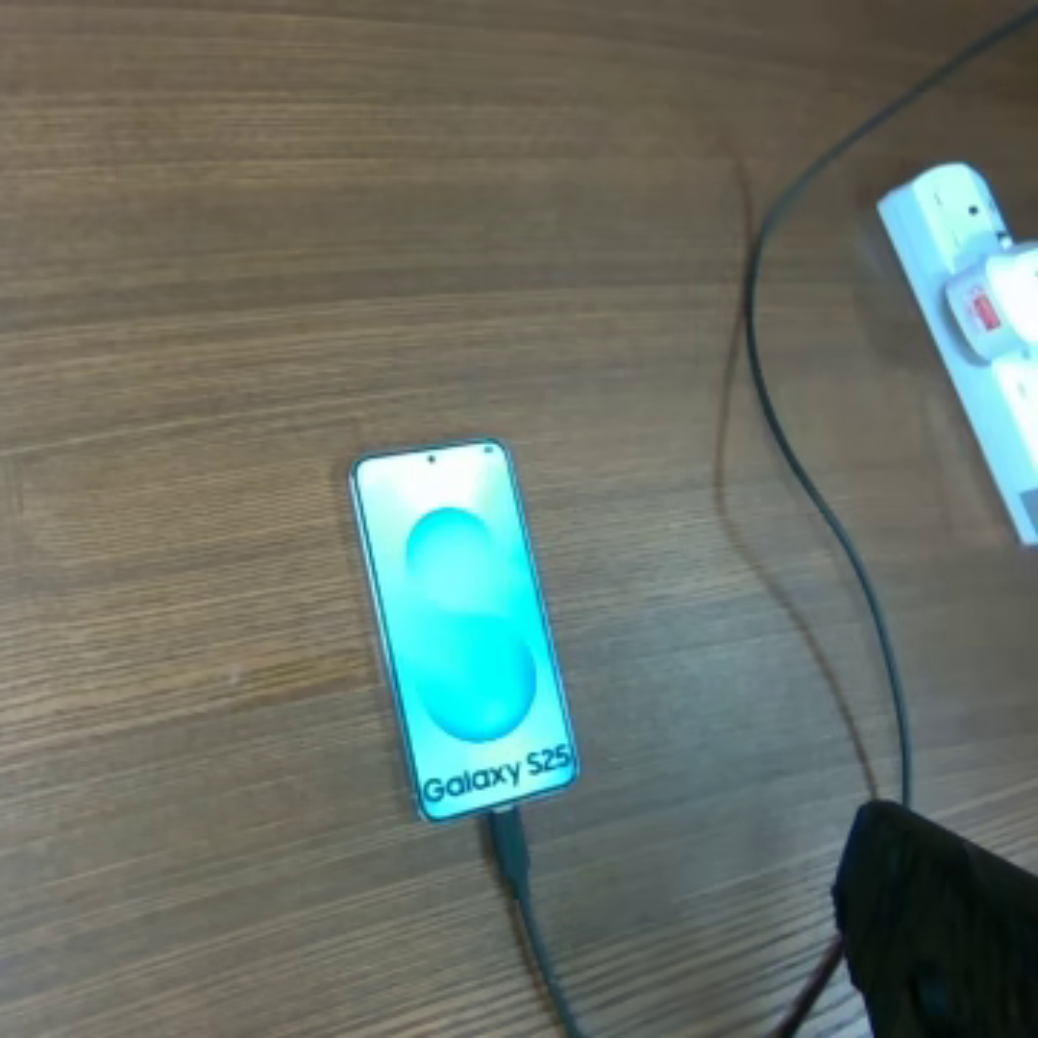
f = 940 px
Query: Estimate the phone's real width, not how big it looks in the image. Give it in inches.
Result: 2.7 in
Query: What is the length of the phone at its widest or tallest, whichever is longer in inches?
Result: 5.7 in
Query: which is deeper the white plug seen at x=1016, y=298 or the phone
Result: the white plug
